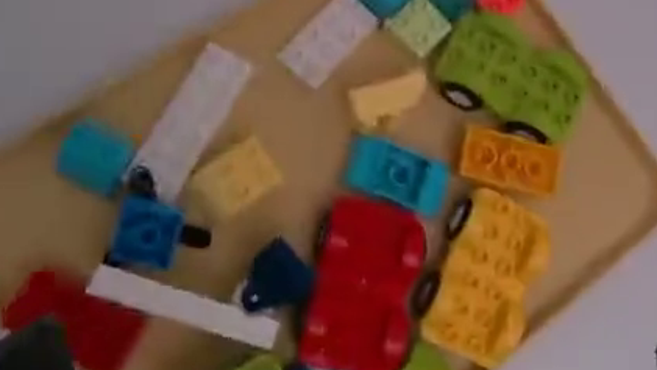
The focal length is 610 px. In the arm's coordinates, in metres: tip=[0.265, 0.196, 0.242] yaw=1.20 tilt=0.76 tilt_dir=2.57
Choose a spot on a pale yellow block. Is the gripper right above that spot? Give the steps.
Pale yellow block: at (237, 177)
Spot straight below the gripper: (283, 316)
Gap right in the picture ≈ -0.029 m
Gap up in the picture ≈ 0.078 m
Picture right, in the arm's axes = (cos(yaw), sin(yaw)) = (cos(1.20), sin(1.20)) = (0.362, 0.932)
Picture up, in the arm's axes = (-sin(yaw), cos(yaw)) = (-0.932, 0.362)
Move = gap right × picture right + gap up × picture up = -0.029 × (0.362, 0.932) + 0.078 × (-0.932, 0.362) = (-0.083, 0.001) m
Goal = tip + move = (0.265, 0.196) + (-0.083, 0.001) = (0.182, 0.197) m
Length of the move = √((-0.083)² + 0.001²) = 0.083 m
Lined up (within 0.02 m)? 0.083 ≥ 0.02, so no
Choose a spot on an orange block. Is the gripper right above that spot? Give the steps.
Orange block: at (507, 161)
Spot straight below the gripper: (283, 316)
Gap right in the picture ≈ 0.136 m
Gap up in the picture ≈ 0.094 m
Picture right, in the arm's axes = (cos(yaw), sin(yaw)) = (cos(1.20), sin(1.20)) = (0.362, 0.932)
Picture up, in the arm's axes = (-sin(yaw), cos(yaw)) = (-0.932, 0.362)
Move = gap right × picture right + gap up × picture up = 0.136 × (0.362, 0.932) + 0.094 × (-0.932, 0.362) = (-0.038, 0.161) m
Goal = tip + move = (0.265, 0.196) + (-0.038, 0.161) = (0.227, 0.357) m
Length of the move = √((-0.038)² + 0.161²) = 0.165 m
Lined up (within 0.02 m)? 0.165 ≥ 0.02, so no
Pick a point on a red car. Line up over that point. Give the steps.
Red car: at (373, 242)
Spot straight below the gripper: (283, 316)
Gap right in the picture ≈ 0.049 m
Gap up in the picture ≈ 0.042 m
Picture right, in the arm's axes = (cos(yaw), sin(yaw)) = (cos(1.20), sin(1.20)) = (0.362, 0.932)
Picture up, in the arm's axes = (-sin(yaw), cos(yaw)) = (-0.932, 0.362)
Move = gap right × picture right + gap up × picture up = 0.049 × (0.362, 0.932) + 0.042 × (-0.932, 0.362) = (-0.021, 0.061) m
Goal = tip + move = (0.265, 0.196) + (-0.021, 0.061) = (0.244, 0.257) m
Length of the move = √((-0.021)² + 0.061²) = 0.065 m
Lined up already (within 0.02 m)? 0.065 ≥ 0.02, so no
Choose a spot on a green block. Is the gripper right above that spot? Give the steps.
Green block: at (419, 24)
Spot straight below the gripper: (283, 316)
Gap right in the picture ≈ 0.079 m
Gap up in the picture ≈ 0.180 m
Picture right, in the arm's axes = (cos(yaw), sin(yaw)) = (cos(1.20), sin(1.20)) = (0.362, 0.932)
Picture up, in the arm's axes = (-sin(yaw), cos(yaw)) = (-0.932, 0.362)
Move = gap right × picture right + gap up × picture up = 0.079 × (0.362, 0.932) + 0.180 × (-0.932, 0.362) = (-0.139, 0.139) m
Goal = tip + move = (0.265, 0.196) + (-0.139, 0.139) = (0.126, 0.335) m
Length of the move = √((-0.139)² + 0.139²) = 0.197 m
Lined up (within 0.02 m)? 0.197 ≥ 0.02, so no
